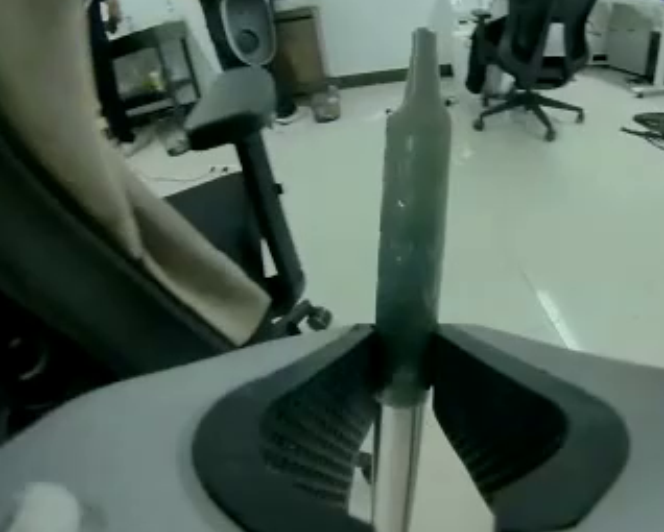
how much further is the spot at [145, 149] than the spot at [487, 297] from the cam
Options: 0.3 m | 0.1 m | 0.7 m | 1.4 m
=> 1.4 m
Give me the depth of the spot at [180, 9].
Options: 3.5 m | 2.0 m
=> 2.0 m
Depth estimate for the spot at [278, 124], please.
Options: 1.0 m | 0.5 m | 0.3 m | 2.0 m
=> 2.0 m
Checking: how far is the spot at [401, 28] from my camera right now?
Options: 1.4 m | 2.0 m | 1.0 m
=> 2.0 m
